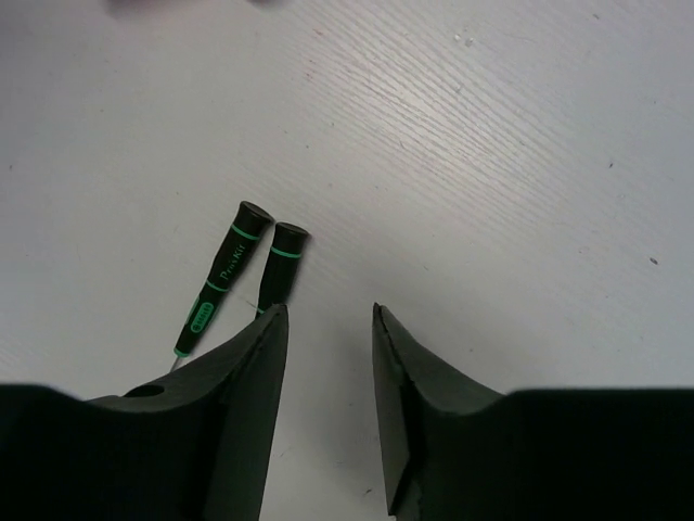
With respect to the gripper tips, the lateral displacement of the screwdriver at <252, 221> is 0.04 m to the left.
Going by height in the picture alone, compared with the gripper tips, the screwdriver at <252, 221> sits higher.
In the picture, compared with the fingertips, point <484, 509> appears lower.
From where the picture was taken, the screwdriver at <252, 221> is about 0.22 m away.
